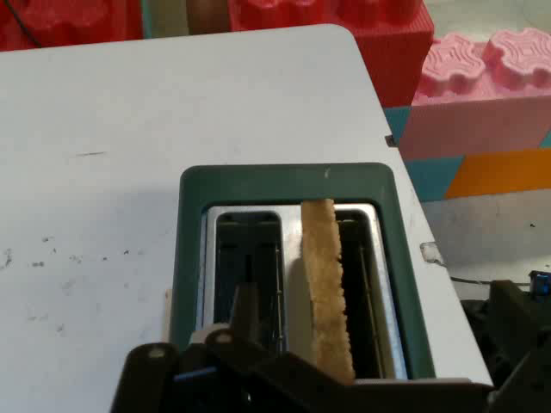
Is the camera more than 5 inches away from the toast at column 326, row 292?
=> yep
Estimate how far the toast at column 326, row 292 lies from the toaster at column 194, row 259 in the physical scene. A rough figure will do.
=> Approximately 4 inches.
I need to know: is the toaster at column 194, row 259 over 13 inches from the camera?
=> nope
